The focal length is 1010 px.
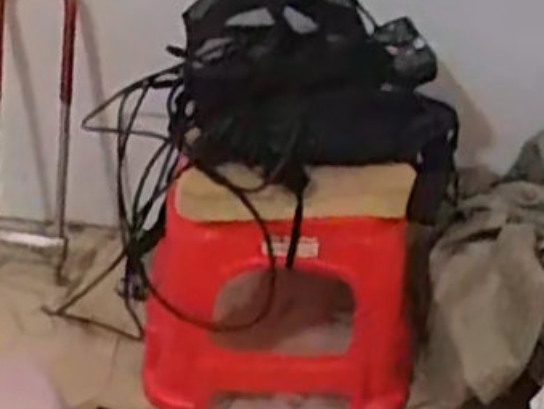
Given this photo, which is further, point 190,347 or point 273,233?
point 190,347

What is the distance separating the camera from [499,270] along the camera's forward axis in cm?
120.2

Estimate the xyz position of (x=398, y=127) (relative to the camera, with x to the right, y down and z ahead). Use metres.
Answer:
(0.151, -0.092, 1.205)

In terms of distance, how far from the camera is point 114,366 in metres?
1.292

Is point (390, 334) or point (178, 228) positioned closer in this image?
point (178, 228)

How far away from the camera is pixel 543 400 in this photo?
1089 millimetres

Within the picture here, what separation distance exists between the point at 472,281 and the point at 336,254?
7.39 inches

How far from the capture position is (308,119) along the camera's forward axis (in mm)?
1197

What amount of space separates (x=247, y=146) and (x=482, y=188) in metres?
0.325

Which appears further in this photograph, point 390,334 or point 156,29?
point 156,29

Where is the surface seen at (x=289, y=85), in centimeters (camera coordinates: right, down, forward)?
(2.1, -13.8, 118.3)

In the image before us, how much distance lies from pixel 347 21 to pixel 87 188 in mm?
547

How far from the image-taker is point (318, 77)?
45.97 inches

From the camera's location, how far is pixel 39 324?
125.2 cm

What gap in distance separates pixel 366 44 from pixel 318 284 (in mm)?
278

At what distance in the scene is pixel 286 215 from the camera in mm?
1042

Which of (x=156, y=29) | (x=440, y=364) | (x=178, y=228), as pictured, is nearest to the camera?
(x=178, y=228)

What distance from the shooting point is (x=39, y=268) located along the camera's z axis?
133.9 centimetres

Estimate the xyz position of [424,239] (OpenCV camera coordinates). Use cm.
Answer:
(18.3, 4.2, 121.0)

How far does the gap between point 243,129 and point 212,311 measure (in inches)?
8.57

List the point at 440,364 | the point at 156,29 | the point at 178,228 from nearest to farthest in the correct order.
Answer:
the point at 178,228 < the point at 440,364 < the point at 156,29

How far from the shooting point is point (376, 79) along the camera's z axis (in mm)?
1164

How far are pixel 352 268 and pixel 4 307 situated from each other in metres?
0.472
